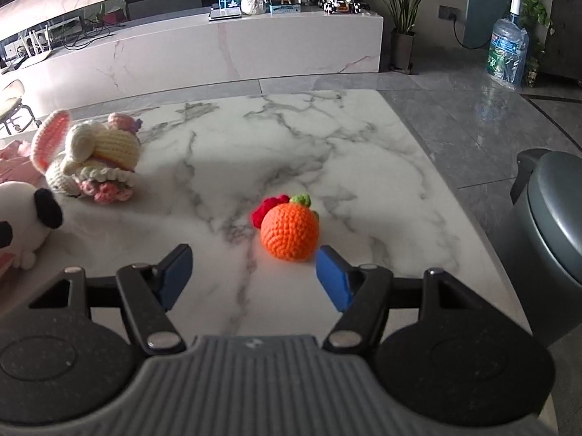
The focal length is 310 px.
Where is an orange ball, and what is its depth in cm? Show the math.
Position in the image: (289, 228)
Endpoints: (260, 232), (318, 232)
Apparent size = 318 − 260 = 58 px
True size ≈ 4.1 cm
Distance from the camera = focal length × true size / apparent size = 310 × 4.1 / 58 = 21.9 cm
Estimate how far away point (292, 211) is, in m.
0.21
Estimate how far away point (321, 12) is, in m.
1.28
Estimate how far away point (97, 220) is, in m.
0.27
